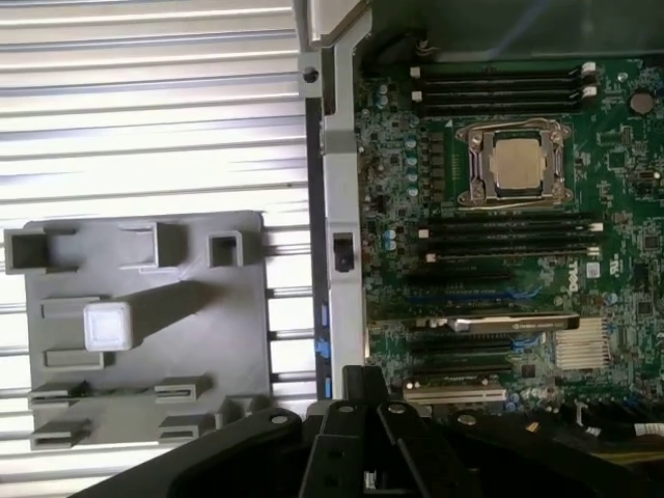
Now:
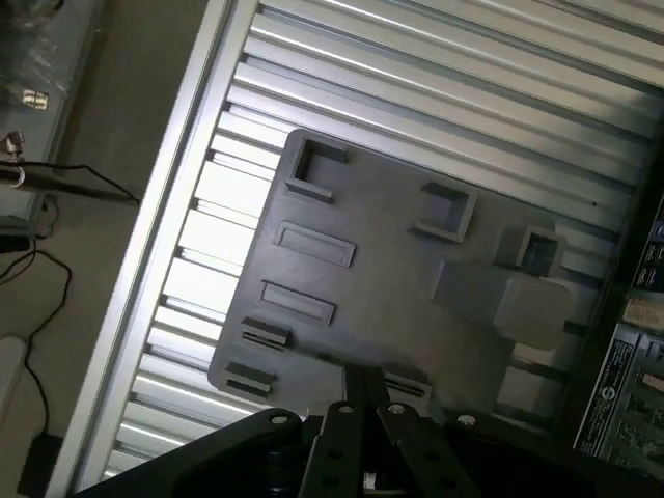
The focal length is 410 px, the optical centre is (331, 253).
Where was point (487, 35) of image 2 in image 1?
[148, 87]
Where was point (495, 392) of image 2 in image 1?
[268, 366]
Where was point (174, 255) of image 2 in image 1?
out of view
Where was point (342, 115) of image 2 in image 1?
[61, 196]
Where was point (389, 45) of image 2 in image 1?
[75, 126]
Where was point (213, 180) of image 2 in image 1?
out of view
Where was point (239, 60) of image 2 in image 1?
out of view
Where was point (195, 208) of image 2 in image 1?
out of view
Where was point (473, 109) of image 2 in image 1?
[160, 149]
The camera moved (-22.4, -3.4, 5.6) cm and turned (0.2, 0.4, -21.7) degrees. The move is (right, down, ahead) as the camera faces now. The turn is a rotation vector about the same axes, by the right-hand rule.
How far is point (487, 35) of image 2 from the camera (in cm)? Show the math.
In image 1: (148, 87)
Lens distortion: small
With the camera's turn undone = (148, 87) rotated by (-0.2, -0.4, 21.7) degrees = (219, 32)
Shift in x = 219 − 487 = -268 px
Pixels from centre = 219 − 331 = -112 px
Depth = (focal length × move right − pixels from centre × move ahead) ÷ shift = (410 × (-22.4) − (-112) × 5.6) ÷ (-268) = (-9184 − (-627.2)) ÷ (-268) = -8556.8 ÷ (-268) = 31.9 cm
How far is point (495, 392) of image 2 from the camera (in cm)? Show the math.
In image 1: (268, 366)
Lens distortion: small
With the camera's turn undone = (268, 366) rotated by (-0.2, -0.4, 21.7) degrees = (227, 336)
Shift in x = 227 − 495 = -268 px
Pixels from centre = 227 − 331 = -104 px
Depth = (focal length × move right − pixels from centre × move ahead) ÷ shift = (410 × (-22.4) − (-104) × 5.6) ÷ (-268) = (-9184 − (-582.4)) ÷ (-268) = -8601.6 ÷ (-268) = 32.1 cm
